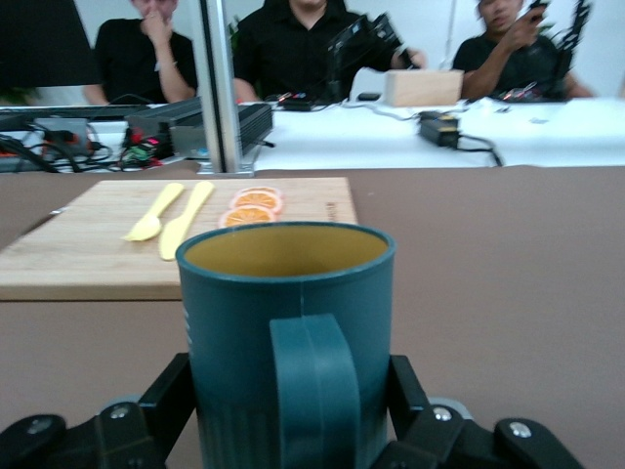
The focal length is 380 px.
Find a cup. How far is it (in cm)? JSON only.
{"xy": [287, 300], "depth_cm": 10.3}
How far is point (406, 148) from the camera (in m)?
0.716
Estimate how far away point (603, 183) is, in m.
0.520
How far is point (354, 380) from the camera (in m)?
0.094
